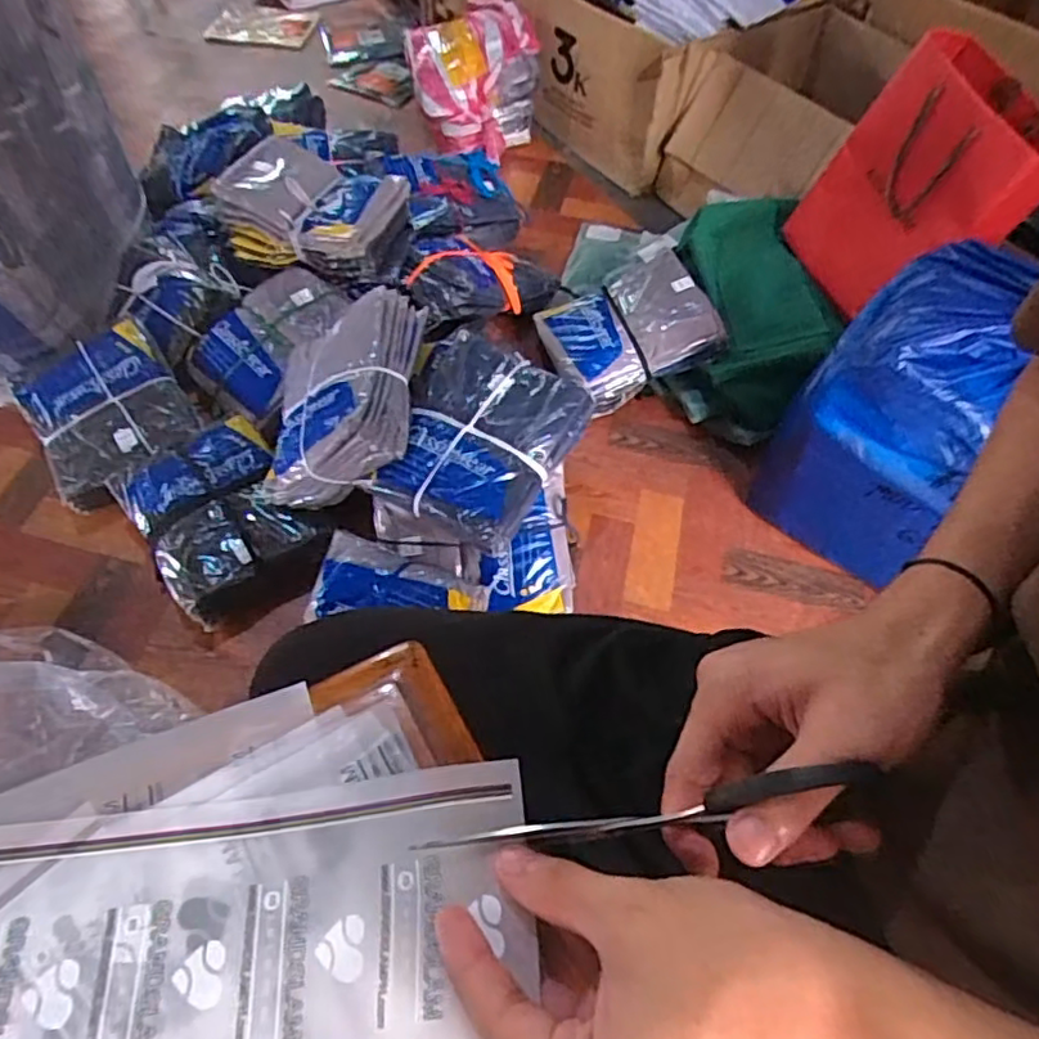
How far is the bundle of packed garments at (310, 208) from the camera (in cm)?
129.5
